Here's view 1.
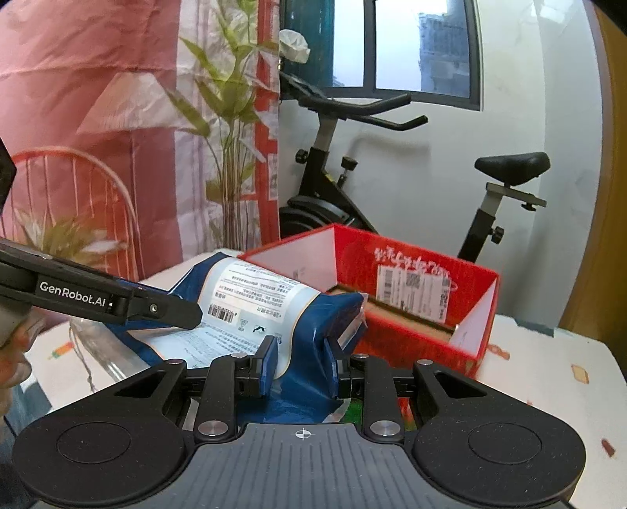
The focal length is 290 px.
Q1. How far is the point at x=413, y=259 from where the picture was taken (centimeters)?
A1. 44.4 centimeters

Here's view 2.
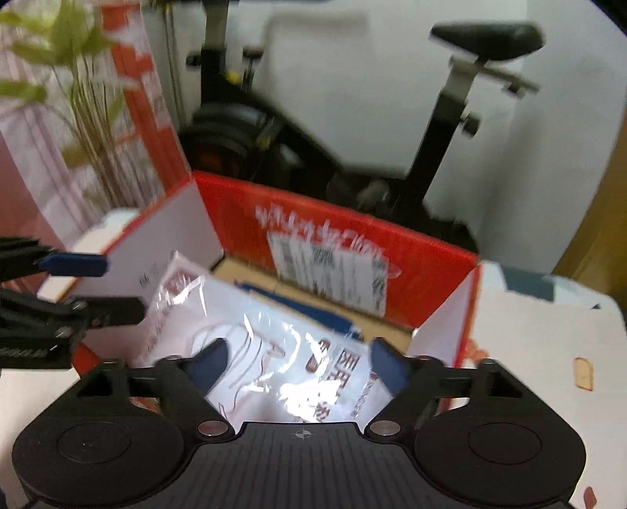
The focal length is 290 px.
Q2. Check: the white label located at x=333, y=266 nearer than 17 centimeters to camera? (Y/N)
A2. N

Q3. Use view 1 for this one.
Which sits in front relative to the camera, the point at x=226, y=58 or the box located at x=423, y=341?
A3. the box located at x=423, y=341

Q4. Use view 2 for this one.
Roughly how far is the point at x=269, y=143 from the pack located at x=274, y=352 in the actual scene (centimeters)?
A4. 61.9 centimeters

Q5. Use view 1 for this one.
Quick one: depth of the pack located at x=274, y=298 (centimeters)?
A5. 15.7 centimeters

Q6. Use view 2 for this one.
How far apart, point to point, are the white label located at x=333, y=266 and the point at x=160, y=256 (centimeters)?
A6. 18.9 centimeters

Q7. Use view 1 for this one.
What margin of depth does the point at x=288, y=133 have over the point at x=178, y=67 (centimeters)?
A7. 78.1 centimeters

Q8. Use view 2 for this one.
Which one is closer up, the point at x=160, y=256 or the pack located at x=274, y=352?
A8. the pack located at x=274, y=352

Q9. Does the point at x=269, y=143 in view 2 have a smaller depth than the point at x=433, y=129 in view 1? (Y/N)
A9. Y

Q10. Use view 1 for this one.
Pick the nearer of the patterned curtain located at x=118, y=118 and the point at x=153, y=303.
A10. the point at x=153, y=303

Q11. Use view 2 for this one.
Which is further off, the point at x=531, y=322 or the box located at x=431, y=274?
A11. the point at x=531, y=322

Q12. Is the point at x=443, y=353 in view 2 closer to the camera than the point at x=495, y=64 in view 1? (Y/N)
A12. Y

